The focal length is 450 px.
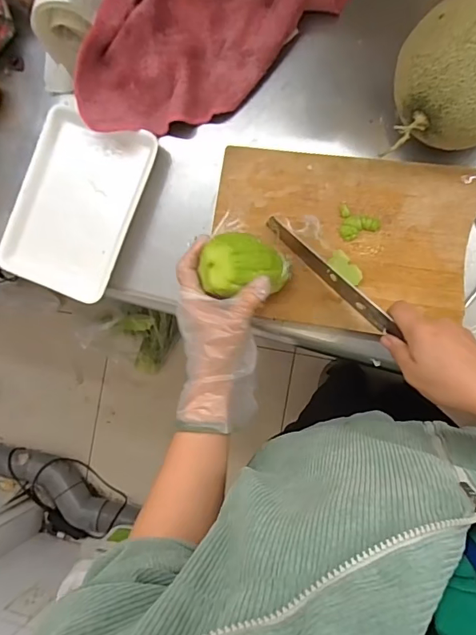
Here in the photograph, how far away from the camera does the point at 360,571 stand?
21.4 centimetres

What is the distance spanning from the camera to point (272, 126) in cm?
56.3

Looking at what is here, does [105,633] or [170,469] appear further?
[170,469]

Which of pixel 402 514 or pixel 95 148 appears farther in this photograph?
pixel 95 148

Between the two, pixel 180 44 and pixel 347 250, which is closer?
pixel 347 250

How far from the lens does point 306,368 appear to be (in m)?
1.346

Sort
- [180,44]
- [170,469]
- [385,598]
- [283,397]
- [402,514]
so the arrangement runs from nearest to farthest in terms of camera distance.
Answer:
[385,598]
[402,514]
[170,469]
[180,44]
[283,397]

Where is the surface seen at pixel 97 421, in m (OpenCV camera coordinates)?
(-0.448, 0.336, 1.475)

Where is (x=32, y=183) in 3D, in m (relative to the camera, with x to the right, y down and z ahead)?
(-0.258, -0.168, 0.597)

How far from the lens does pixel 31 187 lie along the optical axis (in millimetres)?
598

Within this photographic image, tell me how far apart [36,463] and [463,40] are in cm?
146.6

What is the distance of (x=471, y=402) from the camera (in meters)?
0.340

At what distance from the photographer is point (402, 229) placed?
1.631 feet

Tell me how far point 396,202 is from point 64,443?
4.480 feet

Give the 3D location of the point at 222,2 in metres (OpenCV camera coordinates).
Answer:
(-0.017, -0.376, 0.555)

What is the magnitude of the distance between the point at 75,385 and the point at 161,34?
1.171 m

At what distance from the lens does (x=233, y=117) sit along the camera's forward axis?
570 mm

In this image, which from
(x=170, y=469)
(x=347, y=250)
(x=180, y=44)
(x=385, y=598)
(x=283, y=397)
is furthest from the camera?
(x=283, y=397)

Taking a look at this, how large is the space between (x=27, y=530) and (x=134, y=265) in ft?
4.047

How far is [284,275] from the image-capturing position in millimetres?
480

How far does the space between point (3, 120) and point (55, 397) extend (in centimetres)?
105.2

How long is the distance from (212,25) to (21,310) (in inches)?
46.41

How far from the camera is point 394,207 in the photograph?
0.499 m
